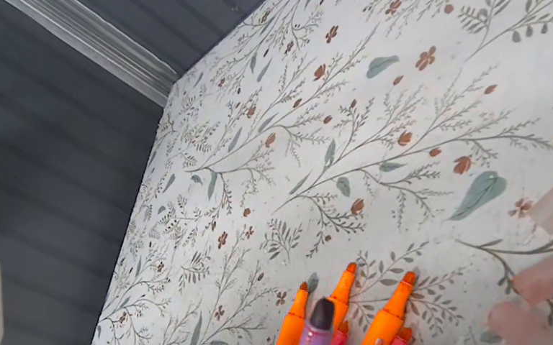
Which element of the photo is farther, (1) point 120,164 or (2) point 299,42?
(1) point 120,164

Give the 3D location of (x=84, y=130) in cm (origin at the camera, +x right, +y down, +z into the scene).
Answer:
(-31.5, -6.0, 78.2)

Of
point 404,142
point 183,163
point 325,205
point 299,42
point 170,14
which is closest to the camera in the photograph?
point 404,142

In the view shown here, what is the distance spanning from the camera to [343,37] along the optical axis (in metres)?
0.48

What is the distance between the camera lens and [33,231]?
26.74 inches

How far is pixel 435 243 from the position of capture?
290 millimetres

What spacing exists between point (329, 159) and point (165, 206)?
307 mm

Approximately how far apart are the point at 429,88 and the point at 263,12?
0.36 metres

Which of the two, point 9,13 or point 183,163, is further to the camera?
point 9,13

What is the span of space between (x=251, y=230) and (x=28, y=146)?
447mm

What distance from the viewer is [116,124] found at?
82.4cm

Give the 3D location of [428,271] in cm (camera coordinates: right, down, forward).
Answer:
(8.6, 5.5, 28.3)

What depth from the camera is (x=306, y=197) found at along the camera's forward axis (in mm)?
409

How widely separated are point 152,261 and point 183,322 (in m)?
0.15

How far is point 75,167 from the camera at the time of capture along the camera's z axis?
29.63 inches

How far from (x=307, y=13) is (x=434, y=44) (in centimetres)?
21.3

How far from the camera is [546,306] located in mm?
222

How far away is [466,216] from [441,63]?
0.12 m

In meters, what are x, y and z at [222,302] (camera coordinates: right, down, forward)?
(-0.052, 0.113, 0.431)

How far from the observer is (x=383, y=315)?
0.27m

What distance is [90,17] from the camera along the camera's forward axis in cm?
81.2

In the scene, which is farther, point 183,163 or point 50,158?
point 50,158

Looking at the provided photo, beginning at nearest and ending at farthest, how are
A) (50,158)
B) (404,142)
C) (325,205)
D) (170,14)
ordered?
(404,142) → (325,205) → (50,158) → (170,14)
